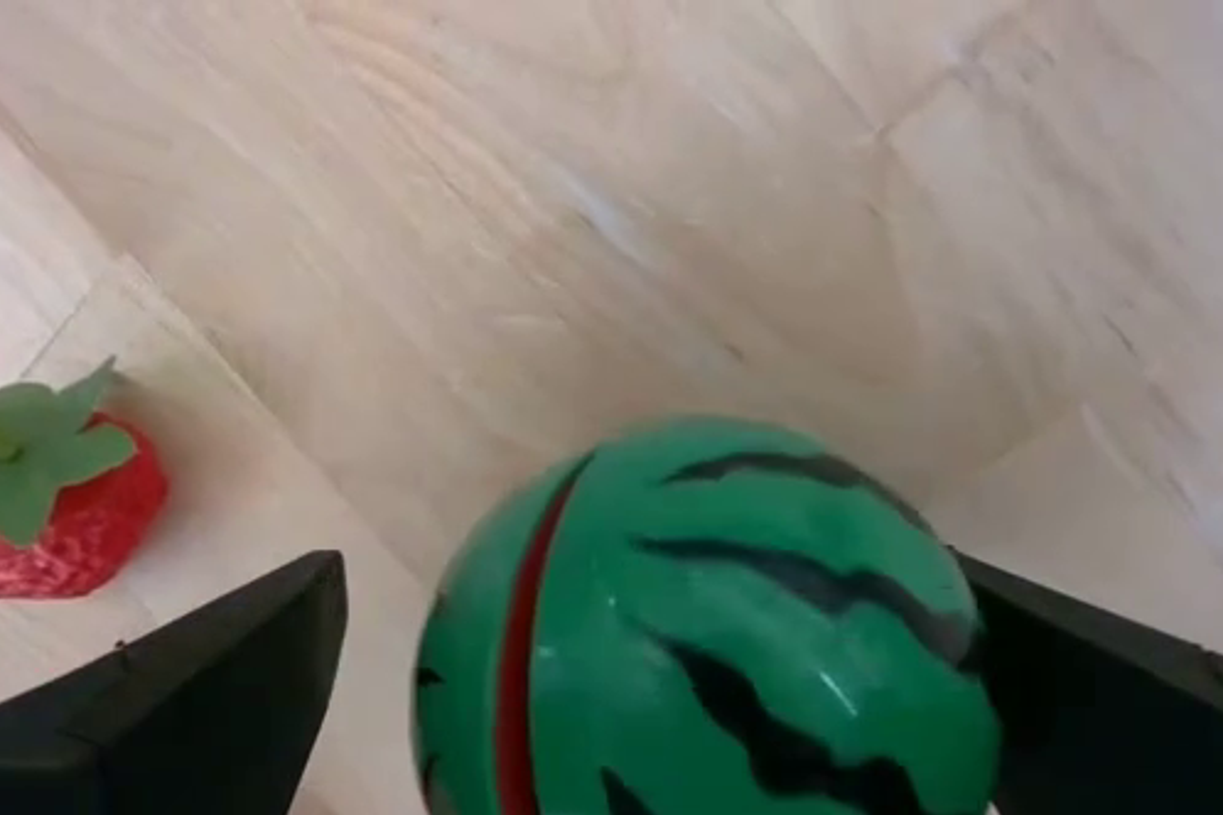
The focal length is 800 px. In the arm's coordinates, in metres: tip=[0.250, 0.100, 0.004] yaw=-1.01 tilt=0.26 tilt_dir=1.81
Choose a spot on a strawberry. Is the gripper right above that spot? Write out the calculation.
Strawberry: at (18, 502)
Spot straight below the gripper: (624, 582)
Offset right in the picture ≈ -0.082 m
Offset up in the picture ≈ 0.010 m
Picture right, in the arm's axes = (cos(yaw), sin(yaw)) = (cos(-1.01), sin(-1.01)) = (0.532, -0.847)
Picture up, in the arm's axes = (-sin(yaw), cos(yaw)) = (0.847, 0.532)
Move = offset right * picture right + offset up * picture up = -0.082 * (0.532, -0.847) + 0.010 * (0.847, 0.532) = (-0.035, 0.075) m
New position = tip + move = (0.250, 0.100) + (-0.035, 0.075) = (0.215, 0.175) m
Distance to move = sqrt((-0.035)^2 + 0.075^2) = 0.083 m
Lined up (within 0.02 m)? 0.083 >= 0.02, so no
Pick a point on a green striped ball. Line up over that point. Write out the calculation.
Green striped ball: at (706, 664)
Spot straight below the gripper: (624, 582)
Offset right in the picture ≈ 0.013 m
Offset up in the picture ≈ 0.011 m (as if seen from straight overhead; perspective puts the point's pixel below the landing spot)
Picture right, in the arm's axes = (cos(yaw), sin(yaw)) = (cos(-1.01), sin(-1.01)) = (0.532, -0.847)
Picture up, in the arm's axes = (-sin(yaw), cos(yaw)) = (0.847, 0.532)
Move = offset right * picture right + offset up * picture up = 0.013 * (0.532, -0.847) + 0.011 * (0.847, 0.532) = (0.016, -0.005) m
New position = tip + move = (0.250, 0.100) + (0.016, -0.005) = (0.266, 0.095) m
Distance to move = sqrt(0.016^2 + (-0.005)^2) = 0.017 m
Lined up to begin with (within 0.02 m)? 0.017 < 0.02, so yes
